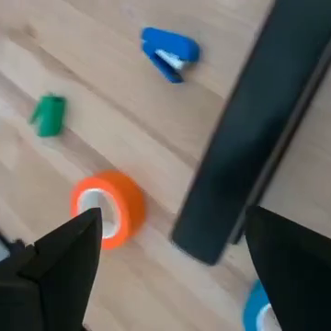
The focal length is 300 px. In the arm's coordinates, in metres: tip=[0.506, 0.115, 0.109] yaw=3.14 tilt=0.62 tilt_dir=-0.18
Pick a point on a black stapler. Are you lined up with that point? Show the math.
Black stapler: pixel (271, 119)
Going straight down, the gripper lands at: (221, 185)
Error right in the image ≈ 0.019 m
Error up in the image ≈ 0.032 m
Image right, in the arm's axes = (cos(yaw), sin(yaw)) = (cos(3.14), sin(3.14)) = (-1.000, 0.002)
Image up, in the arm's axes = (-sin(yaw), cos(yaw)) = (-0.002, -1.000)
Move = error right × image right + error up × image up = 0.019 × (-1.000, 0.002) + 0.032 × (-0.002, -1.000) = (-0.019, -0.032) m
Goal = tip + move = (0.506, 0.115) + (-0.019, -0.032) = (0.487, 0.083) m
Length of the move = √((-0.019)² + (-0.032)²) = 0.037 m
Lined up (within 0.02 m)? 0.037 ≥ 0.02, so no
